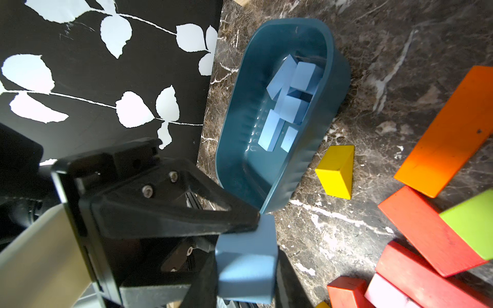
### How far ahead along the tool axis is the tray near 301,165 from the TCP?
Around 12.9 cm forward.

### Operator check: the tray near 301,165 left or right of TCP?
Pretty sure it's right.

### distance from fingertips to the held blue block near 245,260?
Around 1.5 cm to the held blue block near 245,260.

